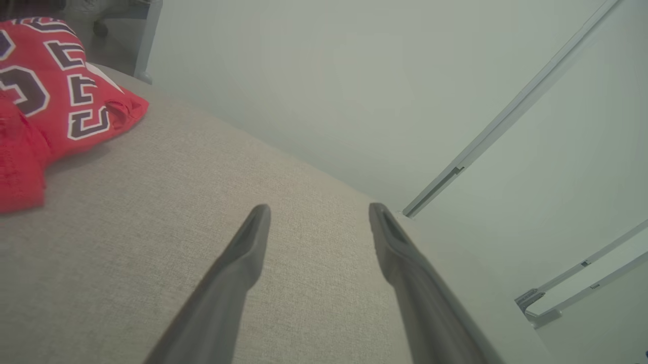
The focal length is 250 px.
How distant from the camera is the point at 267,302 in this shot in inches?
9.16

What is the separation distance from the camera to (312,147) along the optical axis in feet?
2.685

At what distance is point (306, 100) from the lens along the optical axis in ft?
2.404

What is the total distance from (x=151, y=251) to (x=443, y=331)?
23.2 cm

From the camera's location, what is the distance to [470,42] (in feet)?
2.158

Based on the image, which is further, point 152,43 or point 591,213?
point 591,213

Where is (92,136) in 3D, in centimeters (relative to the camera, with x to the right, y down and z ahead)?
(-21.3, -5.4, 21.9)

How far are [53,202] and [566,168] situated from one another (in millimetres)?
1323

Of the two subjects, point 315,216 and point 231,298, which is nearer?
point 231,298

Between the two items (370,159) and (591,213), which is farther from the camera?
(591,213)

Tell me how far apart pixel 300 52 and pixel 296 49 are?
13 mm

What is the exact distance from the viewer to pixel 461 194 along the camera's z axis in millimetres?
945

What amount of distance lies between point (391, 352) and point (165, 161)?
0.336 m

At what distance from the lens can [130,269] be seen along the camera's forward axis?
189mm

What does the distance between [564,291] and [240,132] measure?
5.666ft

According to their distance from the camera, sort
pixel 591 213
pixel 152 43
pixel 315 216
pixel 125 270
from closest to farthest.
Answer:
pixel 125 270 → pixel 315 216 → pixel 152 43 → pixel 591 213

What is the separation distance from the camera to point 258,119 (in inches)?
29.97

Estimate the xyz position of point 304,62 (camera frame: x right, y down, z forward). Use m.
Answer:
(-0.054, -0.362, 0.674)

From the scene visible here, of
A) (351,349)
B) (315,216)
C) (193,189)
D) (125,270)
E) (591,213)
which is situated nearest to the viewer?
(125,270)

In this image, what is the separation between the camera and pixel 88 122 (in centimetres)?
21.5

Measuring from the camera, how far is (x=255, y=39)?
0.640 meters

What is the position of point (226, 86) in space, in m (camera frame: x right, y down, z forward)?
(-0.280, -0.313, 0.704)

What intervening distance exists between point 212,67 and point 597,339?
5.924 feet
